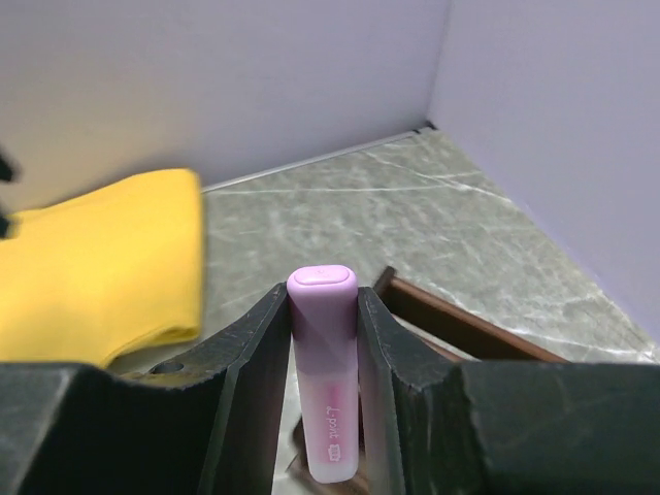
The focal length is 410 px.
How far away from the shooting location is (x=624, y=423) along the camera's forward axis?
0.101 ft

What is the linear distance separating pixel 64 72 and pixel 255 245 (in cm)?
28.5

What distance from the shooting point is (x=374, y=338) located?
94 mm

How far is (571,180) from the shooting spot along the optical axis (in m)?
0.457

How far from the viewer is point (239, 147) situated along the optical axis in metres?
0.597

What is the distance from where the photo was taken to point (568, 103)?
0.434m

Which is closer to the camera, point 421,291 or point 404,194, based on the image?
point 421,291

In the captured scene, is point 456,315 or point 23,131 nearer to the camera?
point 456,315

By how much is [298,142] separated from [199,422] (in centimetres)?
60.8

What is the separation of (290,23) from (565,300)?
463 millimetres

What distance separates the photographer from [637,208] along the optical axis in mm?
394

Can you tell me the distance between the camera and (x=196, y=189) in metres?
0.542

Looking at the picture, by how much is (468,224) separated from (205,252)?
33.1cm

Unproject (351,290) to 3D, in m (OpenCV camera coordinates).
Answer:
(0.004, 0.014, 0.131)

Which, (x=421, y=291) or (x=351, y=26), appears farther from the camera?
(x=351, y=26)

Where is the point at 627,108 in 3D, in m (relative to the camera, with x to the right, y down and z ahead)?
(0.272, -0.128, 0.377)

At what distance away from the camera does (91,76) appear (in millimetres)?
459

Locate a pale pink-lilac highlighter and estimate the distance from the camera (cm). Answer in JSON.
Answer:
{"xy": [325, 371], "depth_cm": 14.5}
